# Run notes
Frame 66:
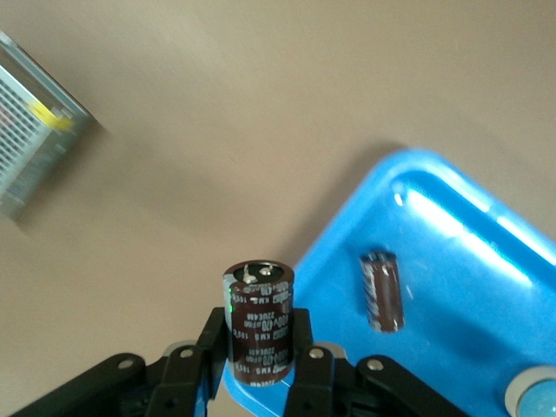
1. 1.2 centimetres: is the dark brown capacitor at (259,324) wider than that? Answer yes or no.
yes
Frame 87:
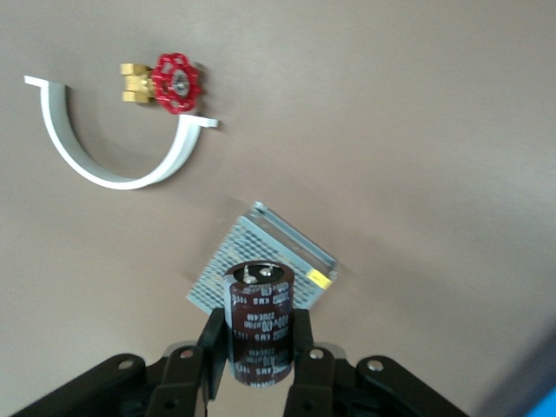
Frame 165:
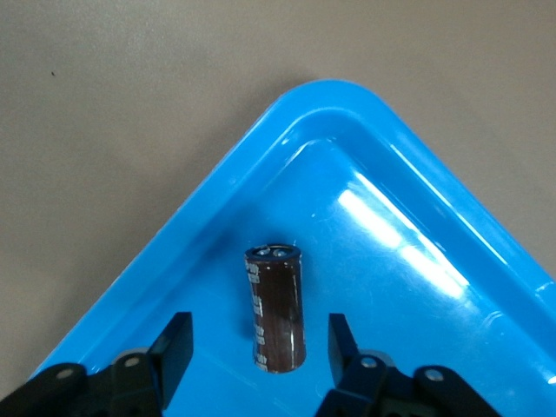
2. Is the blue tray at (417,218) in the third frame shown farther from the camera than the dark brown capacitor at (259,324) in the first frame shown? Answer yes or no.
yes
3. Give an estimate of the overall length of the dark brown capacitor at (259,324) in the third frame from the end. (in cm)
5.2 centimetres
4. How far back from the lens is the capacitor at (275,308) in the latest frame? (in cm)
16.2 centimetres
